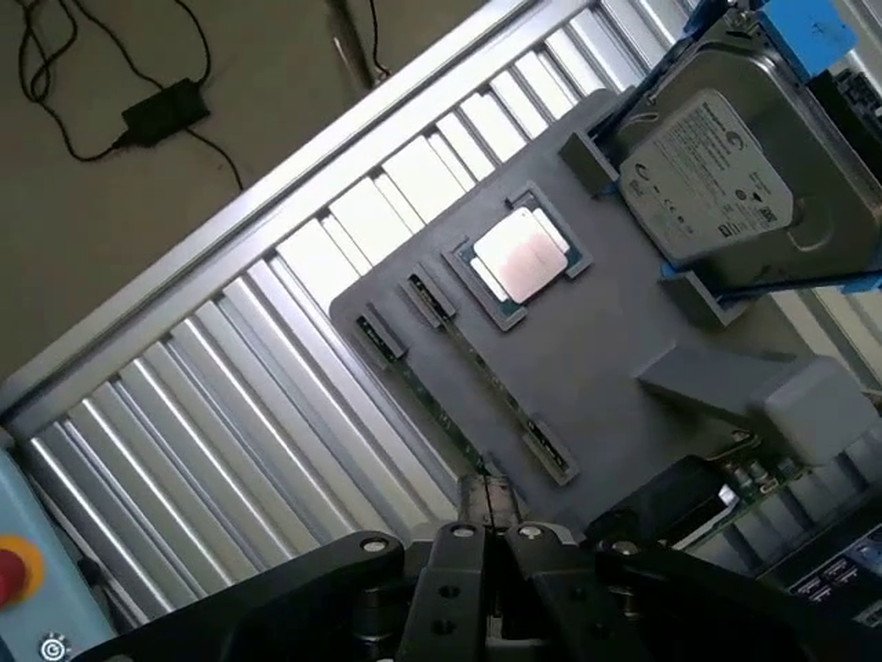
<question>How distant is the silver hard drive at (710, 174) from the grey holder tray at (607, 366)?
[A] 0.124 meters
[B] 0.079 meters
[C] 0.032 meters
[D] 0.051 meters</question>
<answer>A</answer>
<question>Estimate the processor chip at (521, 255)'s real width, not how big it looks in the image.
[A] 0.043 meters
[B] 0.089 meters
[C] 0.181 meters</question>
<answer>A</answer>
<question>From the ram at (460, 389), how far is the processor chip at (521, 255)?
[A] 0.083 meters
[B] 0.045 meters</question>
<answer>A</answer>
